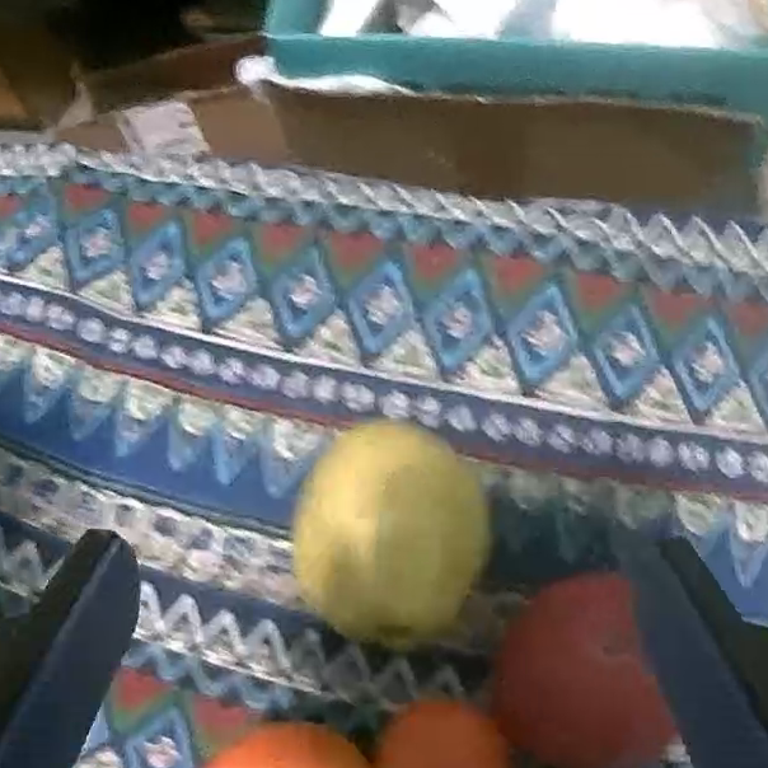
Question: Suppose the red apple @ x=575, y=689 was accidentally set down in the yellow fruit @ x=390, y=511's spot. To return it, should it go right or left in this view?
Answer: right

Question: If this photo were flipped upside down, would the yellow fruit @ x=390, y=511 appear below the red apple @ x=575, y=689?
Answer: yes

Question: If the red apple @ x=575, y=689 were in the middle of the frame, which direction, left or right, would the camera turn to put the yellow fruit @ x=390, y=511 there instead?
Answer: left

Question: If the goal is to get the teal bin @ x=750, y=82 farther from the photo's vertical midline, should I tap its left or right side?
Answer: left

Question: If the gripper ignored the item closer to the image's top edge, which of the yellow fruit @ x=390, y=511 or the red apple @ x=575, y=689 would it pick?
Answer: the red apple

